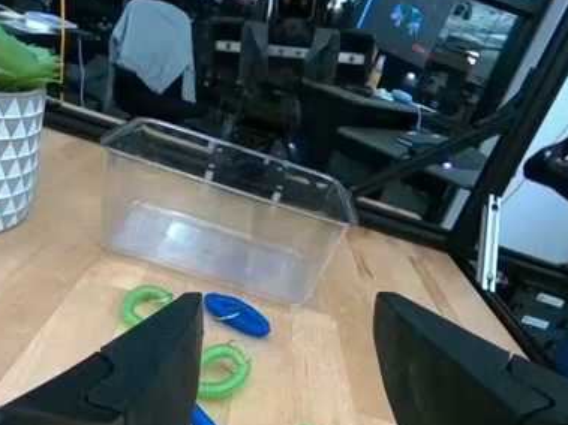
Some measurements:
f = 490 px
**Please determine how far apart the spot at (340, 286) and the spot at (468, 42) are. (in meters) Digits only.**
2.751

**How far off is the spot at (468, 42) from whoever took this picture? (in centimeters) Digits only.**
289.2

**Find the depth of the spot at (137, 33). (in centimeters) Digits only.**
232.4

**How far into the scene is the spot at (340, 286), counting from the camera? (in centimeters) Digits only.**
55.2

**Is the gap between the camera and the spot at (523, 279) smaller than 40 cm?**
nope

